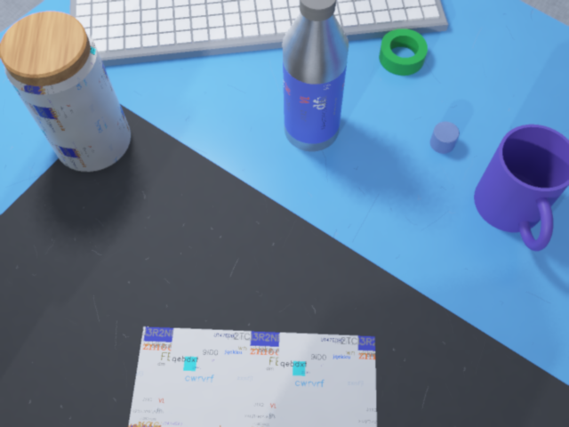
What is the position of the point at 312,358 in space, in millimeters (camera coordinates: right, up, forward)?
(25, -128, 545)

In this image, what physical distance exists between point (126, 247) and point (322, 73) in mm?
250

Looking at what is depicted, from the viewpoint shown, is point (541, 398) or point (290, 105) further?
point (290, 105)

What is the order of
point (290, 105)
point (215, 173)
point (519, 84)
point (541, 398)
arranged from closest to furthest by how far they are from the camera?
point (541, 398) → point (290, 105) → point (215, 173) → point (519, 84)

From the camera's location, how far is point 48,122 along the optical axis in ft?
1.816

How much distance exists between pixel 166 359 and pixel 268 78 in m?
0.326

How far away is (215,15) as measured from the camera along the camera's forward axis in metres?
0.712

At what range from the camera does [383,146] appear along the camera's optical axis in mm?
645

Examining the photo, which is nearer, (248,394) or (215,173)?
(248,394)

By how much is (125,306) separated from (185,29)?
0.325 metres

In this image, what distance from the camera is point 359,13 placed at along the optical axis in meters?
0.707

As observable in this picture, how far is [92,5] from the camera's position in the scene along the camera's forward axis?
2.367 ft

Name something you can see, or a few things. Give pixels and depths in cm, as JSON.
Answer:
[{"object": "cylinder", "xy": [444, 137], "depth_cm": 62.3}, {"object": "bottle", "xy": [314, 76], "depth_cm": 53.5}]

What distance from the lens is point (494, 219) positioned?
59.1cm

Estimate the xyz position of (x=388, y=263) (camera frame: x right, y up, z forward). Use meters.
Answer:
(0.100, -0.048, 0.586)

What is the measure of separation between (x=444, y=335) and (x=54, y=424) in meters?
0.349

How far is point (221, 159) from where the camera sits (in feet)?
2.100

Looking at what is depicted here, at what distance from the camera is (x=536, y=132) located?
1.841 feet
